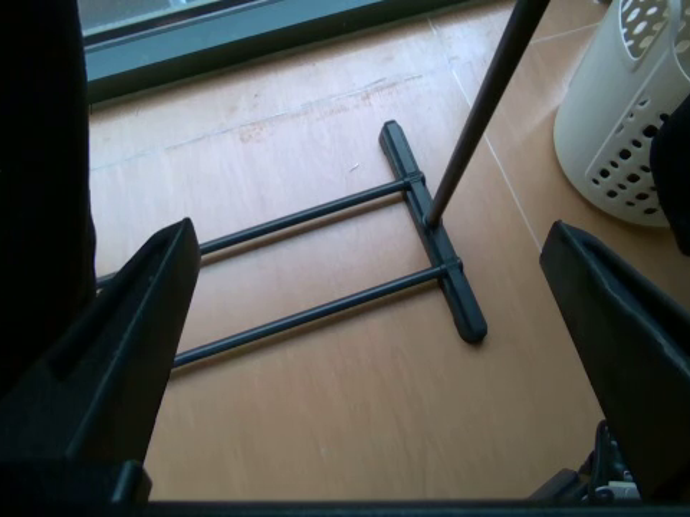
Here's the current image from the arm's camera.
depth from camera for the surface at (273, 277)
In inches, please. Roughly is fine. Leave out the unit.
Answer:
29
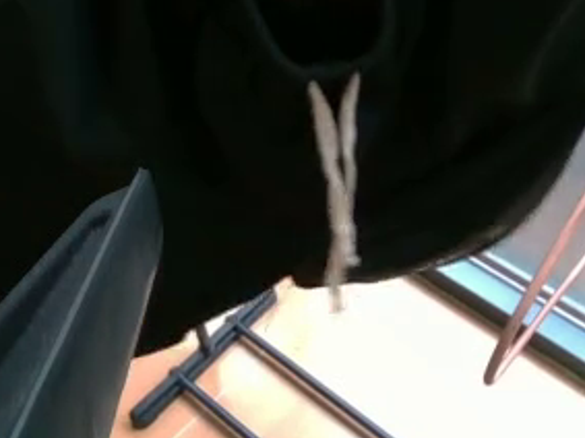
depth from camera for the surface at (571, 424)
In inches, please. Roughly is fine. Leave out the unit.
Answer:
48
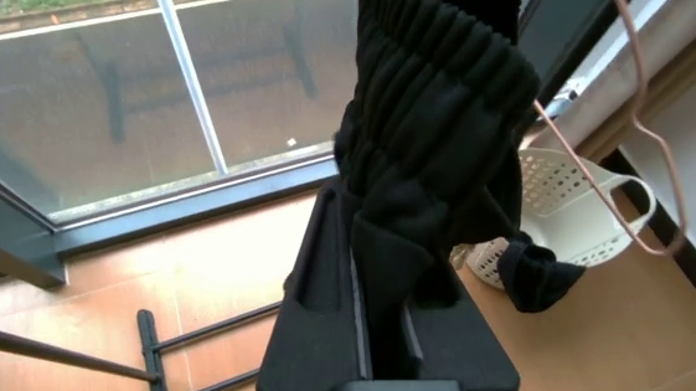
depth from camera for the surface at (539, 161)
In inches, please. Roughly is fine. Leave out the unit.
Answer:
51
